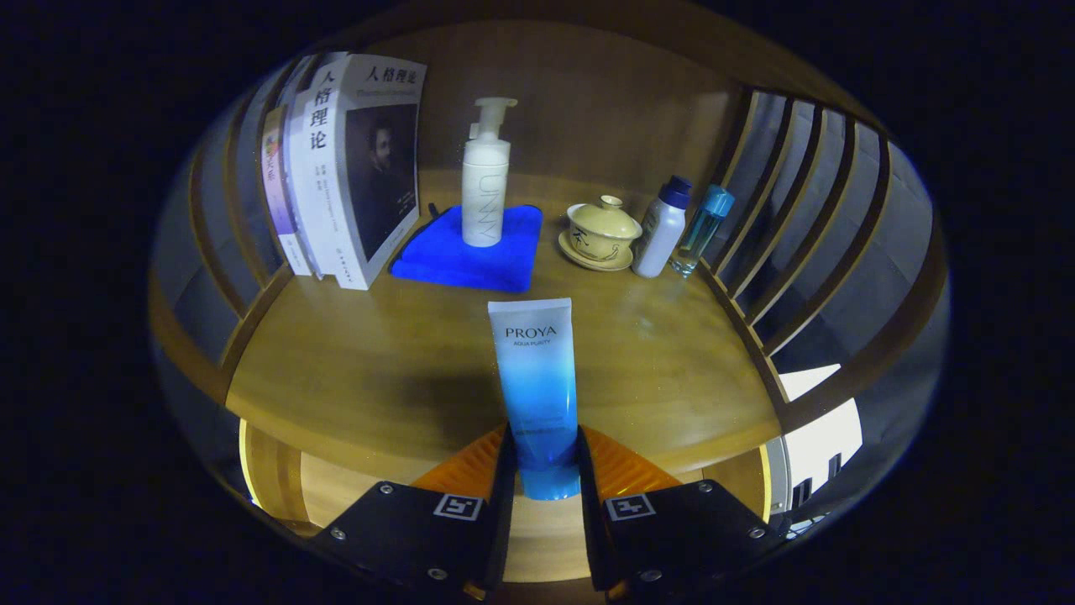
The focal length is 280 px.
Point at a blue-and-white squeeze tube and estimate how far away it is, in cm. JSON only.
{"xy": [536, 378], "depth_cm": 11.9}
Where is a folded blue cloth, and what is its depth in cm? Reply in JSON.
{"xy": [474, 256], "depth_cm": 25.0}
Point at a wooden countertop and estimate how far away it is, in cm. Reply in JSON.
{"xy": [353, 370], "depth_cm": 16.7}
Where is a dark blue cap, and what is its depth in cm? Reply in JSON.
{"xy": [675, 192], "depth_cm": 21.9}
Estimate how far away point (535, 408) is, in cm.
11.9
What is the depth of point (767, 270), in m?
0.229
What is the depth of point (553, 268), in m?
0.283
